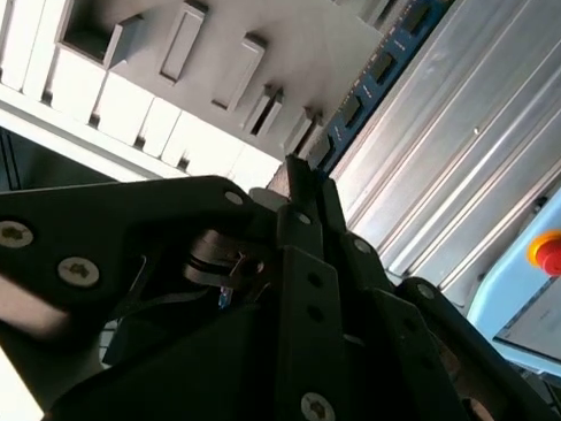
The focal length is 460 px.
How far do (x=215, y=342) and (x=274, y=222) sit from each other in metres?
0.052

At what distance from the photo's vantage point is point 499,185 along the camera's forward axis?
394 mm

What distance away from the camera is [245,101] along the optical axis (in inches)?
13.85

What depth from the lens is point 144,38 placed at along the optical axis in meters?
0.330

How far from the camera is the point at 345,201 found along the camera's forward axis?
0.405m

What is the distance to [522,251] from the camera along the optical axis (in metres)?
0.381

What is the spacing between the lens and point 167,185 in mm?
109

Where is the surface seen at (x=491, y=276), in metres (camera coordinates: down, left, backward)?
(0.058, -0.184, -0.397)

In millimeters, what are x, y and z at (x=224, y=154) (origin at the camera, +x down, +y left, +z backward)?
(-47, 47, -383)

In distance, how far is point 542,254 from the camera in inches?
14.49

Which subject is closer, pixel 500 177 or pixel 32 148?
pixel 500 177

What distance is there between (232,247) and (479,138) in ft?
1.051

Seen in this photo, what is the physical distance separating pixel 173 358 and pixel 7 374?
2.6 centimetres

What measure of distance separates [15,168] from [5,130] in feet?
0.326

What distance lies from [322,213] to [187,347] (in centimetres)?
7.8

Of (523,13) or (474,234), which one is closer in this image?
(523,13)

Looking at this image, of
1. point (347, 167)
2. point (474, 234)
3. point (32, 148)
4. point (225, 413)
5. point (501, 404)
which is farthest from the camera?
point (32, 148)

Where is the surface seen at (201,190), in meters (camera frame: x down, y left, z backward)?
(-0.005, 0.020, -0.114)

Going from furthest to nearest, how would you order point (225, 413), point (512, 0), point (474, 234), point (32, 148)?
point (32, 148), point (474, 234), point (512, 0), point (225, 413)

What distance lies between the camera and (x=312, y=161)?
169 mm

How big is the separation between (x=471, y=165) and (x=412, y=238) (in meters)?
0.084

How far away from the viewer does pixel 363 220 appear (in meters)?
0.414

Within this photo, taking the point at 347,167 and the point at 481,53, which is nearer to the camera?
the point at 481,53
